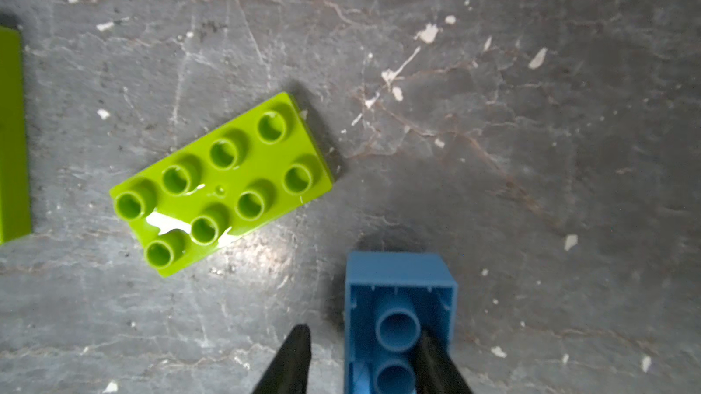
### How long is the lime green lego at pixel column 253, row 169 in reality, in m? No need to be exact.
0.06 m

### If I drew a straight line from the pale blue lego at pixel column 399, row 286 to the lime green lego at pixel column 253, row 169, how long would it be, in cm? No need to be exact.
6 cm

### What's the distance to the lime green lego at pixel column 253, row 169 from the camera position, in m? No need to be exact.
0.09 m

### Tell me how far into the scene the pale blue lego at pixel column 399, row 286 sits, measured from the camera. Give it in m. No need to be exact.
0.09 m

